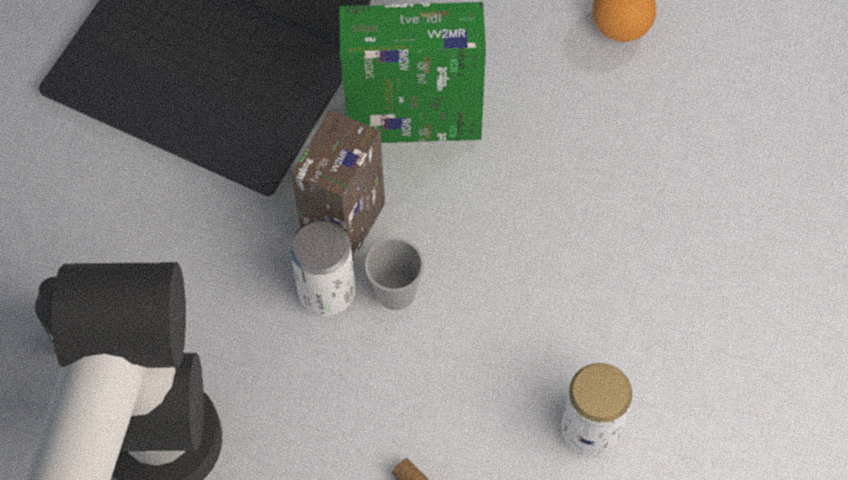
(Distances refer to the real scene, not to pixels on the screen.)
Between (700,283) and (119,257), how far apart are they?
2.218 ft

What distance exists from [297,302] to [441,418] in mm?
217

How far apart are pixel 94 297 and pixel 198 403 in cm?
21.9

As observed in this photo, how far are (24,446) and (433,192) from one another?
55.1cm

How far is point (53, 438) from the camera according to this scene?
1.483m

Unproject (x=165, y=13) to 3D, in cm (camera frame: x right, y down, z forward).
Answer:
(-32.4, -28.4, 196.3)

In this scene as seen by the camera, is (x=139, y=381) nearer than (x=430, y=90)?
Yes

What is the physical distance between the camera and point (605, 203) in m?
1.855

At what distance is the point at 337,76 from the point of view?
192.1 cm

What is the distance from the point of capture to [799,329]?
70.20 inches

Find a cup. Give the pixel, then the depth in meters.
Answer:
[394, 272], 1.808 meters

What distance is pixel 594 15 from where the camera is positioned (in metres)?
1.921

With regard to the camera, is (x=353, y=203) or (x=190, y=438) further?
(x=353, y=203)

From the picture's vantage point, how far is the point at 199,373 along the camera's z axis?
5.380ft

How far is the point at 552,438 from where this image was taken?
172.9 centimetres

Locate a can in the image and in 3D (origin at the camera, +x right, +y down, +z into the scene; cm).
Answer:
[323, 267], at (-10.8, 3.0, 168.8)

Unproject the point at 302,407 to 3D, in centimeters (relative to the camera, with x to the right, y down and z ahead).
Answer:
(-13.6, 18.7, 174.8)

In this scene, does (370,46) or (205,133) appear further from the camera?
(205,133)

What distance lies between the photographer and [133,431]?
1575 millimetres
